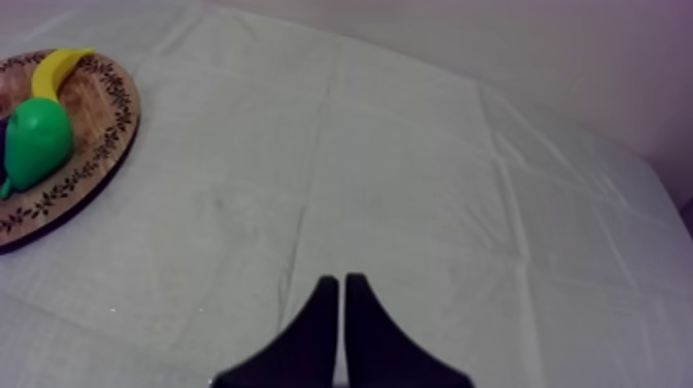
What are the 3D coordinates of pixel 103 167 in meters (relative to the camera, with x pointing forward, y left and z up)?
(0.303, 0.225, 0.025)

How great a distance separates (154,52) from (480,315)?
0.49m

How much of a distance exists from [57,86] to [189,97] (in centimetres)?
16.4

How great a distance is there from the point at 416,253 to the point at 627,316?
25.6 centimetres

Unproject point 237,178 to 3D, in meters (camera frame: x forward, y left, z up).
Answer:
(0.349, 0.108, 0.016)

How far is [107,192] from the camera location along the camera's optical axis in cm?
30.0

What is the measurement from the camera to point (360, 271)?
0.31 metres

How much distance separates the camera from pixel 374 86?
1.705ft

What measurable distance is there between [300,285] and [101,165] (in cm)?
20.8

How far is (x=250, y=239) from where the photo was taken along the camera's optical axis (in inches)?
12.09

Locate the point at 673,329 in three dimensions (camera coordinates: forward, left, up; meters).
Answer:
(0.354, -0.382, -0.162)

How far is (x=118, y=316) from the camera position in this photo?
232 millimetres

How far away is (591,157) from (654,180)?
7.90 inches

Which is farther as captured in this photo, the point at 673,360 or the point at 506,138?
the point at 506,138

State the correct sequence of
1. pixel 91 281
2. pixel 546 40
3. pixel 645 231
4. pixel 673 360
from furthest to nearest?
pixel 546 40 → pixel 645 231 → pixel 673 360 → pixel 91 281

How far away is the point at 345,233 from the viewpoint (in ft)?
1.10

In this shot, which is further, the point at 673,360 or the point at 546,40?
the point at 546,40

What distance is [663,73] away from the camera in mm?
557

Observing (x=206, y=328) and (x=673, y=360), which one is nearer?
(x=206, y=328)

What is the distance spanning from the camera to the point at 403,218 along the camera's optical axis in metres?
0.37

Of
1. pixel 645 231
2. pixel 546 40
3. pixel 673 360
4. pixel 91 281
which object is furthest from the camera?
pixel 546 40

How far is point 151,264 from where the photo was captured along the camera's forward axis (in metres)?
0.27

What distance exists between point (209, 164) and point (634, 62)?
2.251ft
